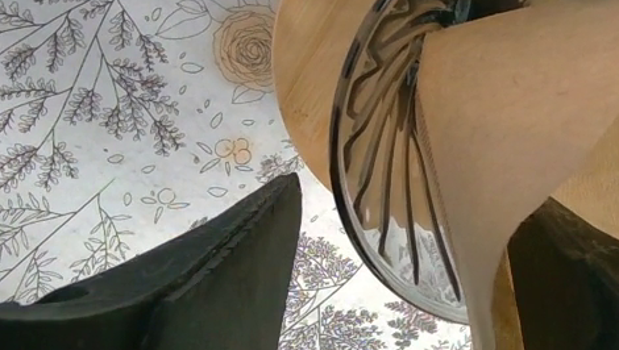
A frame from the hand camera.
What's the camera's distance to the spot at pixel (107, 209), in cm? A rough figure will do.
30 cm
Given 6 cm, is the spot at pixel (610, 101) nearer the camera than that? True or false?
False
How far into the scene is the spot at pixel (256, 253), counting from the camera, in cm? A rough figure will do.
11 cm
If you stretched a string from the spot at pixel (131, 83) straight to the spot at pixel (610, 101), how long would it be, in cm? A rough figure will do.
23 cm
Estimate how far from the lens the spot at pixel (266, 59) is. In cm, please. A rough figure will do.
28 cm
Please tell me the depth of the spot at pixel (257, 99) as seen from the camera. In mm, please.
286 mm
